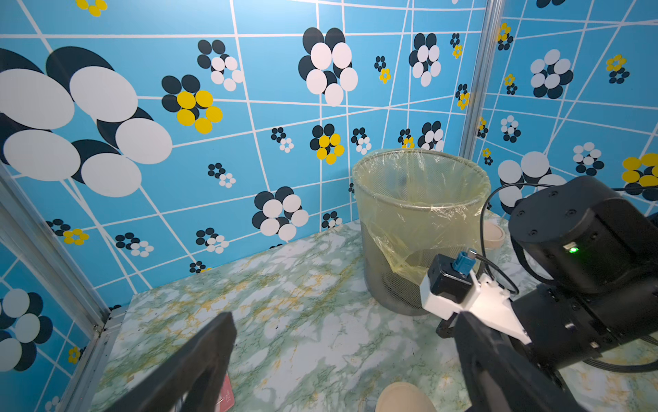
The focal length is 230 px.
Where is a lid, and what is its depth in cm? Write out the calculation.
Pixel: (401, 397)
Edges: (379, 397), (427, 397)
Apparent span = 427 - 379 = 48 px
Actual span ≈ 6.4 cm
Distance from the camera = focal length * actual span / apparent span = 230 * 6.4 / 48 = 30.7 cm
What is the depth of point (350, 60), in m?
0.605
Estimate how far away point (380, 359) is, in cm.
44.4
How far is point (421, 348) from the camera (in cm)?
45.8
